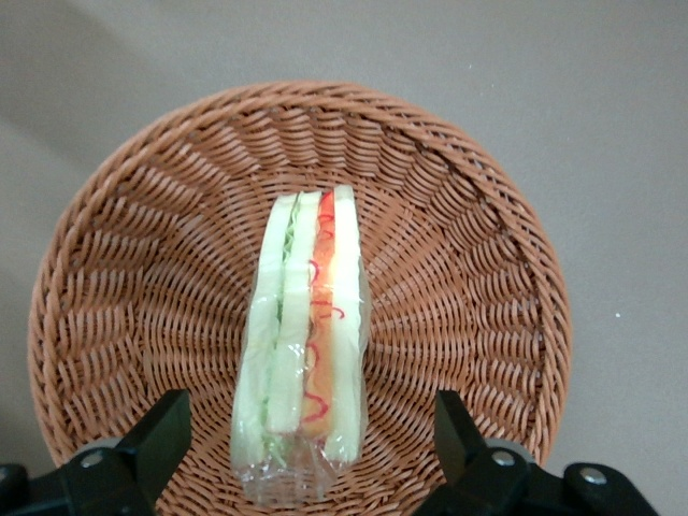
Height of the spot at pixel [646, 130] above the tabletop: 0.0 centimeters
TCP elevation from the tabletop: 11.9 centimeters
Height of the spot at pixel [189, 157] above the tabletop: 4.2 centimeters
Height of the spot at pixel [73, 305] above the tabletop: 4.6 centimeters
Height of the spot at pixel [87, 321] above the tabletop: 3.8 centimeters
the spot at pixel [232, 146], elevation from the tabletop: 3.8 centimeters
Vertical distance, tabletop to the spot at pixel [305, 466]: 13.2 centimeters
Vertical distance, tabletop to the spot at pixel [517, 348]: 4.1 centimeters
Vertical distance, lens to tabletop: 27.8 centimeters
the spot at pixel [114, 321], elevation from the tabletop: 2.4 centimeters
